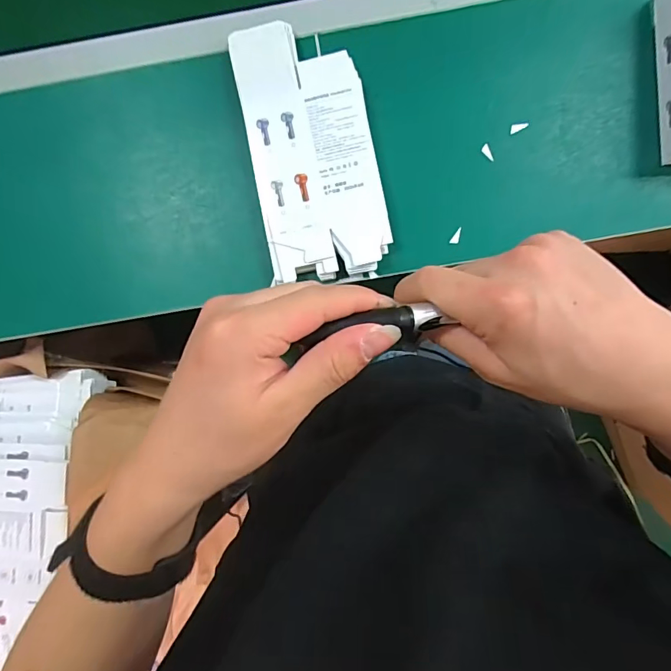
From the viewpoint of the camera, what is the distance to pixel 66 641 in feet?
0.853

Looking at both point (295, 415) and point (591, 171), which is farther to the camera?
point (591, 171)

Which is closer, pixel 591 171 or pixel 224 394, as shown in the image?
pixel 224 394

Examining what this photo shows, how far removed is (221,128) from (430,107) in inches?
9.99

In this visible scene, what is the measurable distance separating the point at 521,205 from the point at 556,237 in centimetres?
37.3

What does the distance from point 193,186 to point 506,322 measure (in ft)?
1.568

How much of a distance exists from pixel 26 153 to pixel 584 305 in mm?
688

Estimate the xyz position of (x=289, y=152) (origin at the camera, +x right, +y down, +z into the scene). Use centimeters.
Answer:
(-5.4, -21.4, 52.7)

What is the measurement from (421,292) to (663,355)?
113 millimetres

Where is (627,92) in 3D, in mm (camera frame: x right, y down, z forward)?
(356, -296, 551)

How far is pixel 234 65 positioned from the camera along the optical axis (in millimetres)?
526

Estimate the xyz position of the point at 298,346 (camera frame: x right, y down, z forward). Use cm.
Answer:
(-1.7, 0.5, 21.4)

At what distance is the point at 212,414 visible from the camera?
20.5 cm

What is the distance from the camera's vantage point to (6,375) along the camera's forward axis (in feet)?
2.201

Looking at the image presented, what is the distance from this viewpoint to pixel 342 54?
1.688ft

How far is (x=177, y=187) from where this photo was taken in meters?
0.567

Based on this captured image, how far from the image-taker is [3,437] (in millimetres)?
653

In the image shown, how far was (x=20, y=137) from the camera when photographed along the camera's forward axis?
59.4 cm

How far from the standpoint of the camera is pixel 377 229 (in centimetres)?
53.3

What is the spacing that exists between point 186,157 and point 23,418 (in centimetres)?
45.0
